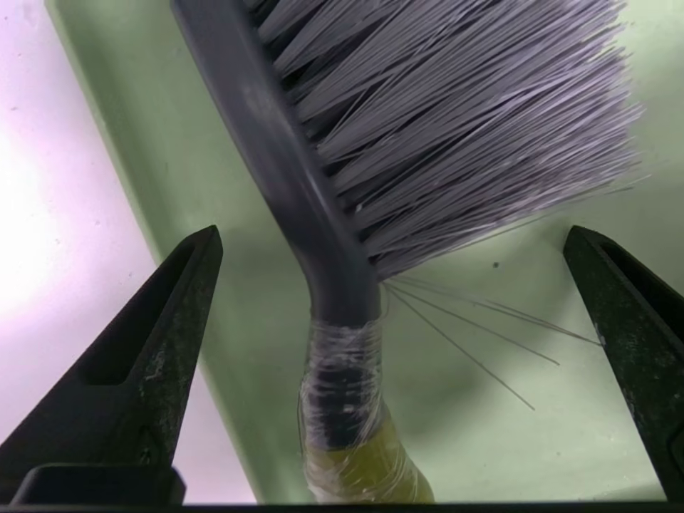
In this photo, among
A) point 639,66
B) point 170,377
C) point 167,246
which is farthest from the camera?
point 167,246

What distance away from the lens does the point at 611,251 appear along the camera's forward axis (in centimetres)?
10.4

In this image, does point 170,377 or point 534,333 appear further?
point 534,333

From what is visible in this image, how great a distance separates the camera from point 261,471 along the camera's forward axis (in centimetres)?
15.0

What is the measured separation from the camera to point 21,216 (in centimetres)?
14.6

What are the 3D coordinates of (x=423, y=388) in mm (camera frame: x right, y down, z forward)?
(25, 40, 137)

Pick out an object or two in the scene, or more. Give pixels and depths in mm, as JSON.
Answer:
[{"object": "brush", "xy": [345, 285], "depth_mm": 99}]

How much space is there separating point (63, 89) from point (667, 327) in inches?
6.47

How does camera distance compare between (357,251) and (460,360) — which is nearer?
(357,251)

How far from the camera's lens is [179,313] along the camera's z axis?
0.09 m

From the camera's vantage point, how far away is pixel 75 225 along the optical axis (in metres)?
0.14

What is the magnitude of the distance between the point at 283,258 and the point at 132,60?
2.78 inches

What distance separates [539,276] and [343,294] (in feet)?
0.20

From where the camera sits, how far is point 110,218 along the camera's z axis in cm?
14.2

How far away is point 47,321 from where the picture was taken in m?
0.15

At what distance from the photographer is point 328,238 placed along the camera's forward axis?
0.318ft

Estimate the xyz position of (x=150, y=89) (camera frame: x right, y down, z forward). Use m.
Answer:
(-0.055, -0.048, 0.133)
